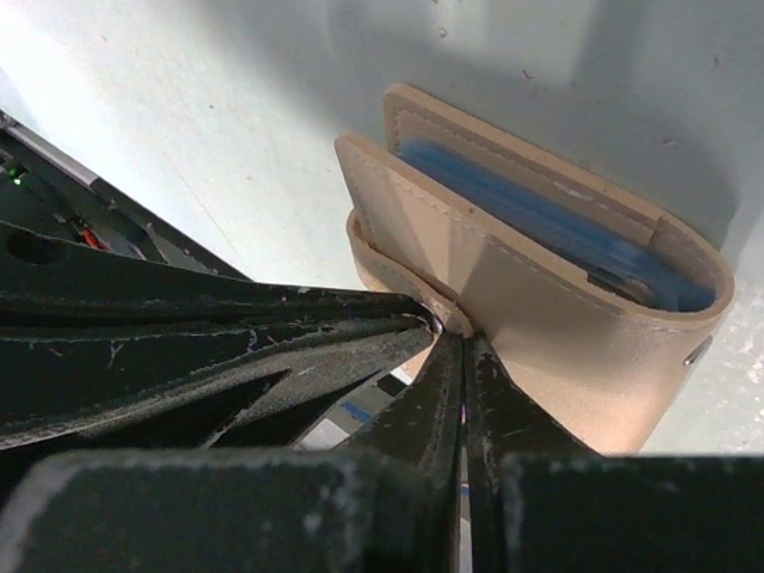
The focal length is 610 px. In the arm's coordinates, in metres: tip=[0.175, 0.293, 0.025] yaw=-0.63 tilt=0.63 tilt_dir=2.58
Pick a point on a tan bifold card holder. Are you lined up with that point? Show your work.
Tan bifold card holder: at (596, 351)
Spot straight below the gripper: (499, 302)
Offset right in the picture ≈ 0.032 m
Offset up in the picture ≈ 0.033 m (as if seen from straight overhead; perspective puts the point's pixel below the landing spot)
Picture right, in the arm's axes = (cos(yaw), sin(yaw)) = (cos(-0.63), sin(-0.63)) = (0.808, -0.589)
Picture up, in the arm's axes = (-sin(yaw), cos(yaw)) = (0.589, 0.808)
Move = offset right · picture right + offset up · picture up = 0.032 · (0.808, -0.589) + 0.033 · (0.589, 0.808) = (0.045, 0.008) m
Goal = tip + move = (0.175, 0.293) + (0.045, 0.008) = (0.220, 0.301) m
Length of the move = √(0.045² + 0.008²) = 0.046 m
Lined up (within 0.02 m)? 0.046 ≥ 0.02, so no
